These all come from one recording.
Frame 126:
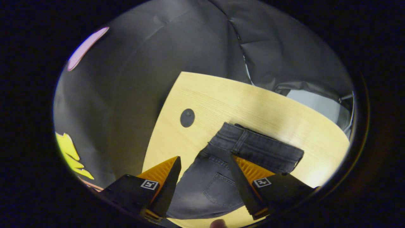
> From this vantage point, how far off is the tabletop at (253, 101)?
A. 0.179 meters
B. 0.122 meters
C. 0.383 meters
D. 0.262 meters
A
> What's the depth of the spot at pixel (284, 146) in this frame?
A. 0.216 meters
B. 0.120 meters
B
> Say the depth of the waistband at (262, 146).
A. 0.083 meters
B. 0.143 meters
B
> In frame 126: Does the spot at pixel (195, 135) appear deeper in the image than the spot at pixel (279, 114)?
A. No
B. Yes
B
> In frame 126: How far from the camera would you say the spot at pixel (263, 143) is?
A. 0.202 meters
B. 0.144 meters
B
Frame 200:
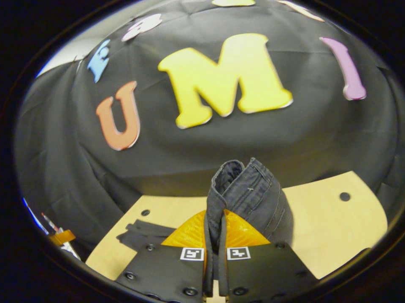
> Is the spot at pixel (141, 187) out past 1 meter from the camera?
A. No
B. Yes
A
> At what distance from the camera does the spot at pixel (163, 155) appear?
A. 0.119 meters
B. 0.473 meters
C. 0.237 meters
B
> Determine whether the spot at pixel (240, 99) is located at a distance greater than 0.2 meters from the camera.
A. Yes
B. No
A
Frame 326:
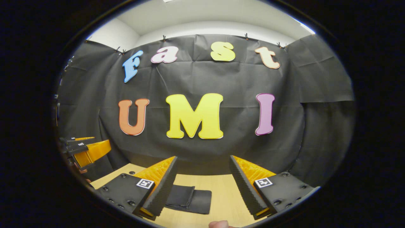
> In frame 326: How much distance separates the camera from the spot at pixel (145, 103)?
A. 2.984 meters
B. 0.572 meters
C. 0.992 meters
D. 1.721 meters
B
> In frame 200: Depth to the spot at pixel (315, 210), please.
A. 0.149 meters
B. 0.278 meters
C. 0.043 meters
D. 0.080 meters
B
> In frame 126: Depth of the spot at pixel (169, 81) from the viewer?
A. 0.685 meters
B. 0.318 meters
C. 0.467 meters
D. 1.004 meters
B
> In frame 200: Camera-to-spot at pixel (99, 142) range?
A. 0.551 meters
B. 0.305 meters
A
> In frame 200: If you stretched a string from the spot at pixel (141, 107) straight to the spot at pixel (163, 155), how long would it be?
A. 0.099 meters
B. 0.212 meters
B
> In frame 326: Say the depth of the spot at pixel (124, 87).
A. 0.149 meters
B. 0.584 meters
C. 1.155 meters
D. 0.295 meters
B
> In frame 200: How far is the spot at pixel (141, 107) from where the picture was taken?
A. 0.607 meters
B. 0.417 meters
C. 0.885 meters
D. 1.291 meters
B
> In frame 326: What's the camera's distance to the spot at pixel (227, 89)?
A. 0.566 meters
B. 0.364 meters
A
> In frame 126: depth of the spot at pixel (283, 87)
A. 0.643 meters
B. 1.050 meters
A
